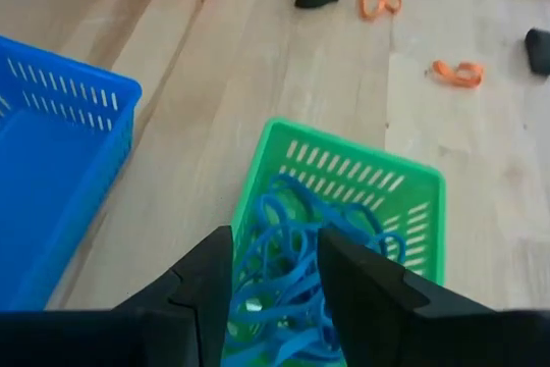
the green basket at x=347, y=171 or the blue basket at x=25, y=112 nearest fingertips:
The green basket.
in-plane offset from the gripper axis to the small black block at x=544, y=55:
28.9 centimetres right / 6.1 centimetres up.
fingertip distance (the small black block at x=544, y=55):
39.2 centimetres.
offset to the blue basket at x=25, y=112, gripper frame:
16.8 centimetres left / 2.1 centimetres up / 14.4 centimetres forward.
